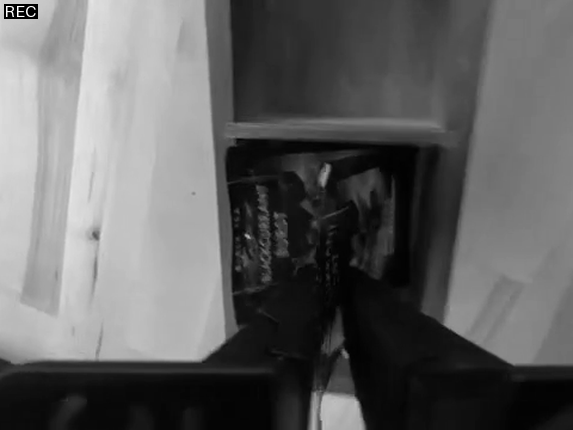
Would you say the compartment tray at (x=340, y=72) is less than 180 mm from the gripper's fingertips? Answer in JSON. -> {"answer": true}
